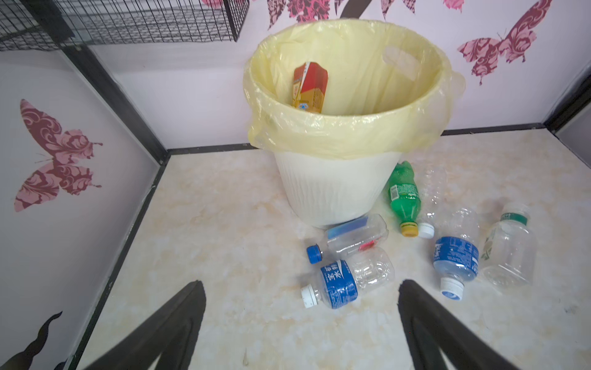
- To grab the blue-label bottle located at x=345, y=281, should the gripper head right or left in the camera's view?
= right
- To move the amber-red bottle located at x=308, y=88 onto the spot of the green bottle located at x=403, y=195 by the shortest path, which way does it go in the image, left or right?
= right
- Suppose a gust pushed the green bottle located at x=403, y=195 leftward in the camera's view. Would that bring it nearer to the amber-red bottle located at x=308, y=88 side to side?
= yes
